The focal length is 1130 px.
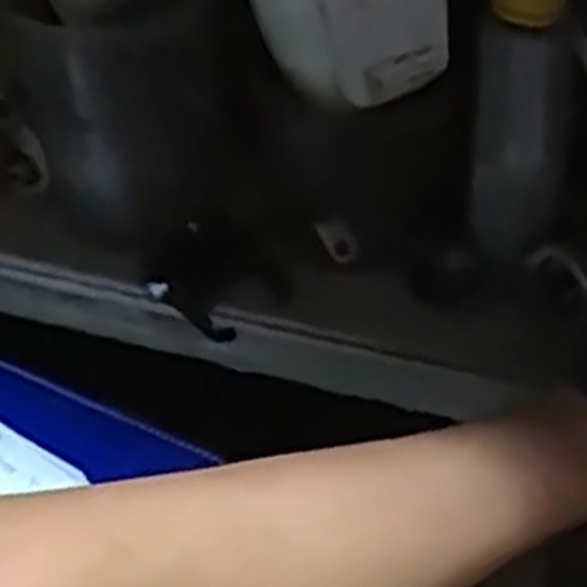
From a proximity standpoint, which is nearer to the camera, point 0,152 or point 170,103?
point 170,103

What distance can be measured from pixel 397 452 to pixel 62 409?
0.324 meters

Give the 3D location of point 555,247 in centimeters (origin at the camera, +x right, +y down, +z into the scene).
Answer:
(16.4, -2.9, 69.7)

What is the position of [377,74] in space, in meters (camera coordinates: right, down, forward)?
(0.049, -0.128, 0.658)

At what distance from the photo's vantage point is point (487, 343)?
0.729 meters

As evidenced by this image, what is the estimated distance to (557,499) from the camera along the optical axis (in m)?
0.565

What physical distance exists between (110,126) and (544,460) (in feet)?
1.198

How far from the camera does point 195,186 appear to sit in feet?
2.563

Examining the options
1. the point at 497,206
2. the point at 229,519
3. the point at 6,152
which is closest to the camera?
the point at 229,519

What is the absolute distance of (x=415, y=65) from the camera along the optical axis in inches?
26.18

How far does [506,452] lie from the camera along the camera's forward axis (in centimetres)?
55.5

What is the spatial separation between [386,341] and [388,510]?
0.779 ft

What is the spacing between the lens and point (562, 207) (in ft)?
2.295

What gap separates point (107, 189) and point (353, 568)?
0.381m

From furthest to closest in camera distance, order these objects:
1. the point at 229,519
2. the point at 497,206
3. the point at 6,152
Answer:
the point at 6,152 > the point at 497,206 > the point at 229,519

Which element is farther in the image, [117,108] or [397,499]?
[117,108]

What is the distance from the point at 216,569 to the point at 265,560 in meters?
0.024

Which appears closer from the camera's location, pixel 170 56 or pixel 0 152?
pixel 170 56

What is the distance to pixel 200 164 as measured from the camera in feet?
2.546

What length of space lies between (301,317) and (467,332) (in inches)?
4.29

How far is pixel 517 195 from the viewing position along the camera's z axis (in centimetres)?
69.2

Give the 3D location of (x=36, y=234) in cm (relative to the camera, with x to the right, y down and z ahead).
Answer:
(-18.5, -4.2, 83.3)

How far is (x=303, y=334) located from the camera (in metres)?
0.719
